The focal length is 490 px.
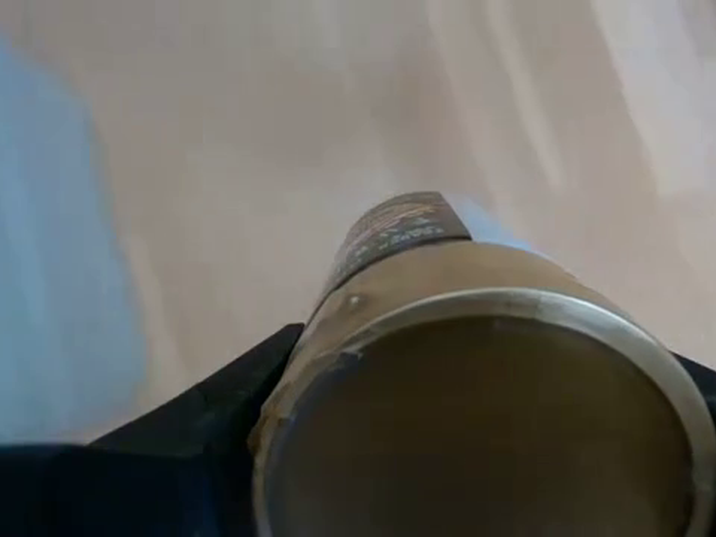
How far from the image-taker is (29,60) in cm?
29.0

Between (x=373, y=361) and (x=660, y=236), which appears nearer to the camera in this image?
(x=373, y=361)

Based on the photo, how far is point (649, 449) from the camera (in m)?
0.07

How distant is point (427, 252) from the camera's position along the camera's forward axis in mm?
82

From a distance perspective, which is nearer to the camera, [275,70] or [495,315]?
[495,315]

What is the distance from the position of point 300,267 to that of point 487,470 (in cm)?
21.7

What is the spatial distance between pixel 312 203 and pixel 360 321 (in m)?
0.22

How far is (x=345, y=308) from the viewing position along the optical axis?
0.07 m

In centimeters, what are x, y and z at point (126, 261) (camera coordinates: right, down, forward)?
(-12.9, -0.4, 28.2)

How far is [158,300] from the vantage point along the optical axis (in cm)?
28.0

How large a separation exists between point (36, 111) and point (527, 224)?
286 millimetres

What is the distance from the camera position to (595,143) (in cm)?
26.9

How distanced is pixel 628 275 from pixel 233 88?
249 millimetres

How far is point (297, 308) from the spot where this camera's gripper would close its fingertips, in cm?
17.5

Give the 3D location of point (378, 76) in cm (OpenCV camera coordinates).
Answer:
(1.2, -11.0, 27.8)

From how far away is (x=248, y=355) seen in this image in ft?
0.30

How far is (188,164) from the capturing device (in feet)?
0.93

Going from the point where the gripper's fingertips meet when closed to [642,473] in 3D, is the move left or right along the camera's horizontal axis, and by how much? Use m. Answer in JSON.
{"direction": "right", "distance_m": 0.022}

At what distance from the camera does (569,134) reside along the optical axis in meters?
0.27

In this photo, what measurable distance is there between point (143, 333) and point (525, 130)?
0.24m

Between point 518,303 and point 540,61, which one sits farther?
point 540,61

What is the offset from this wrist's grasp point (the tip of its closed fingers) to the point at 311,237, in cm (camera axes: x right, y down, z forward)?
(-4.4, -3.5, 16.9)

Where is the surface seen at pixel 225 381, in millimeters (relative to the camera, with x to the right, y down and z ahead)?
(-21, 18, 78)

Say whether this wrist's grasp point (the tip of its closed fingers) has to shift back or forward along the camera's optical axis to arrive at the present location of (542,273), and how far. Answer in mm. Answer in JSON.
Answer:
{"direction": "back", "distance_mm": 38}

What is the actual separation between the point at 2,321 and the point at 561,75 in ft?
1.13
